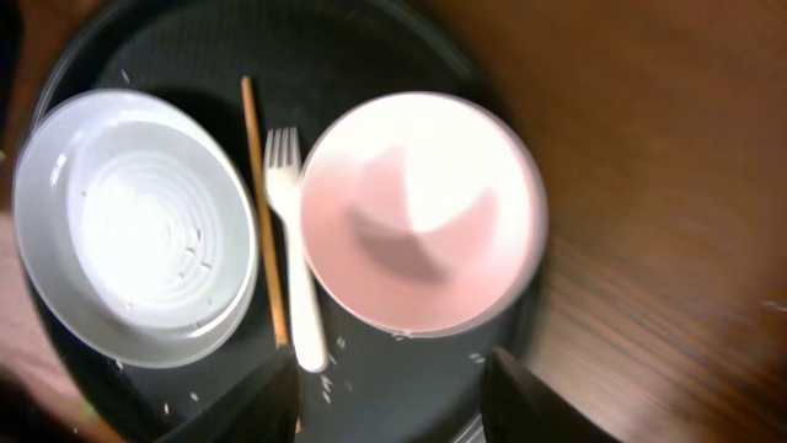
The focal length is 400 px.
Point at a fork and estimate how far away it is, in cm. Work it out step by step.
Pixel: (283, 153)
Edge pixels: (277, 130), (310, 370)
Span in the image = √((310 - 277)² + (370 - 130)²) = 242 px
Physical span ≈ 15.7 cm
Depth = focal length × physical span / span in the image = 400 × 15.7 / 242 = 26.0 cm
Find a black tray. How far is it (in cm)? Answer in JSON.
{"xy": [335, 53], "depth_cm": 23.0}
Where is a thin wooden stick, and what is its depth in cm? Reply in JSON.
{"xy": [250, 110], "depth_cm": 24.5}
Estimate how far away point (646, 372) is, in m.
0.228
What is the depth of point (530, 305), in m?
0.233
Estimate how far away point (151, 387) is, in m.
0.302
